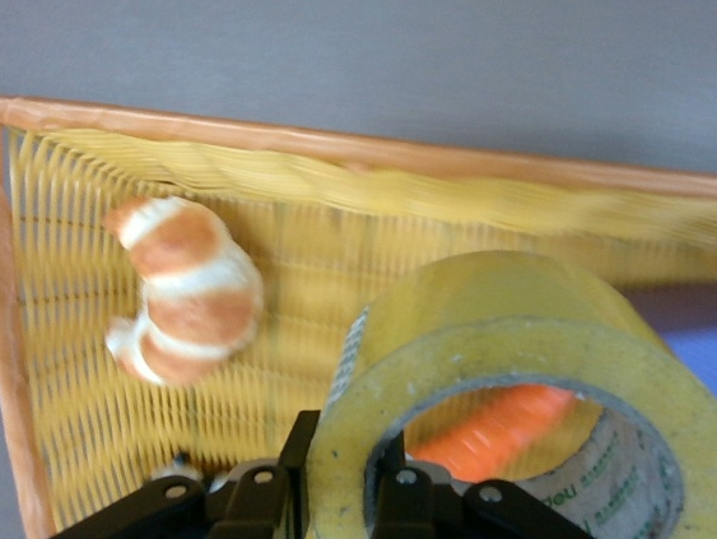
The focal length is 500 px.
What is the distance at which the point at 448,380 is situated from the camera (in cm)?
11.2

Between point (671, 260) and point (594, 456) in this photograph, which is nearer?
point (594, 456)

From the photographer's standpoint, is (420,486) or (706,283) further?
(706,283)

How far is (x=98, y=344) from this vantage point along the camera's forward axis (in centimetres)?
27.6

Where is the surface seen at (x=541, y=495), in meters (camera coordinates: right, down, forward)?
(0.061, 0.075, 0.160)

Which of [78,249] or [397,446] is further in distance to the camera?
[78,249]

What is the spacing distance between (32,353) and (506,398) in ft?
0.792

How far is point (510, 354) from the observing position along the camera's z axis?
0.351 feet

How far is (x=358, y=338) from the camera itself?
0.450ft

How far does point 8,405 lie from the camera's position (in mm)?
240

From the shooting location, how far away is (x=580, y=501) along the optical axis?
0.487 ft

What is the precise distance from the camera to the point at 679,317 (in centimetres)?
21.4

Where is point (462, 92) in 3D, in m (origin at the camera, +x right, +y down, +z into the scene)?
(0.052, -0.088, 0.243)

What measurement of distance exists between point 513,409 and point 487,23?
0.194m

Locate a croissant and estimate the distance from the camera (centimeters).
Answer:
(184, 289), 22.6 centimeters

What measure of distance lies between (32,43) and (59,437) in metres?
0.204

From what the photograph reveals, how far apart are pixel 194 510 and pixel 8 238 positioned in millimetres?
178

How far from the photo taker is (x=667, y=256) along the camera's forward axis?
0.247 m
